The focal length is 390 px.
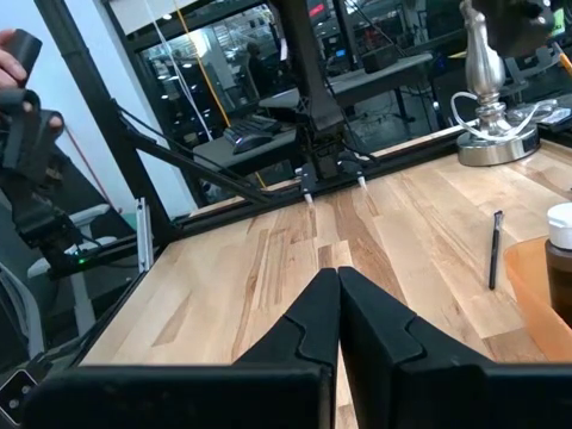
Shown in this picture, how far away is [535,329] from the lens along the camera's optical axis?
0.27m

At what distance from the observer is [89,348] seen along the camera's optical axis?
0.52m

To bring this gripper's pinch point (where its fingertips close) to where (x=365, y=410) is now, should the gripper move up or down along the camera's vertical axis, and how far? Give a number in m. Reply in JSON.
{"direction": "down", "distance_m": 0.020}

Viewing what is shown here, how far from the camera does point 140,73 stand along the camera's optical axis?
3525 mm

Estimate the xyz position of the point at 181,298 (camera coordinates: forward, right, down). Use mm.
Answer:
(558, -147, 119)

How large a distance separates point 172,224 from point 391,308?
774 mm

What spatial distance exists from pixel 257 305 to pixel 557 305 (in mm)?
308

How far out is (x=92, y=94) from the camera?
0.69m

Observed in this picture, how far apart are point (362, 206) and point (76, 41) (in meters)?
0.56

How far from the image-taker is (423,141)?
2.585ft

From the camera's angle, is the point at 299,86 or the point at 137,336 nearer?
the point at 137,336

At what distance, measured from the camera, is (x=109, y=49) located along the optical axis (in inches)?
124.48

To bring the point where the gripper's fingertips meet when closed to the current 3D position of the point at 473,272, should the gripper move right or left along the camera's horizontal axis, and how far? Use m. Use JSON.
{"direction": "right", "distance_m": 0.173}

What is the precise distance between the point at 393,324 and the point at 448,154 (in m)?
0.73

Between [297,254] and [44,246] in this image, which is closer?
[297,254]

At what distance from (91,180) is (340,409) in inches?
141.95

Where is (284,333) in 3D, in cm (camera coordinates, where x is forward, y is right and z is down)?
(6.7, 0.0, 2.1)

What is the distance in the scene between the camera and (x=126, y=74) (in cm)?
319.9

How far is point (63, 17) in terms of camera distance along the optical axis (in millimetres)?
658

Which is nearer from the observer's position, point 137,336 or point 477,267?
point 477,267

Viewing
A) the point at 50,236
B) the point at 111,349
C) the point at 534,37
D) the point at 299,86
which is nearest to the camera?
the point at 534,37

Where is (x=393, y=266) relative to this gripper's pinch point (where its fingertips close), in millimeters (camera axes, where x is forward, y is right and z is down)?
(334, 109, 41)

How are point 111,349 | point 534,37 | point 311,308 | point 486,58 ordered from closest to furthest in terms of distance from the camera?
point 311,308 → point 534,37 → point 111,349 → point 486,58

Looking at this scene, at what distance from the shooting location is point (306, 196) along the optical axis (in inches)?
29.46

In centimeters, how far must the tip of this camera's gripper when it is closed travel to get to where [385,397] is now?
4.7

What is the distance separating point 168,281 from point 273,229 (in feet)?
0.64

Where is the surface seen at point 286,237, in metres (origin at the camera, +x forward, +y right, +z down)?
(0.631, 0.002, 0.038)
